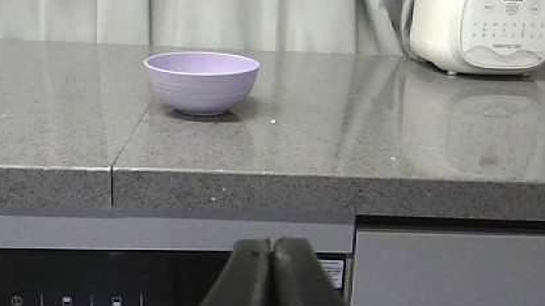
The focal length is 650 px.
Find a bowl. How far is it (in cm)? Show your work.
Location: (201, 83)
Edges: (150, 83), (253, 83)
Apparent size = 253 - 150 = 103 px
Physical size ≈ 11.6 cm
Depth = focal length * physical size / apparent size = 650 * 11.6 / 103 = 73.2 cm
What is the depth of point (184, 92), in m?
0.716
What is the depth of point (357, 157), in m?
0.643
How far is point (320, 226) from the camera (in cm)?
62.0
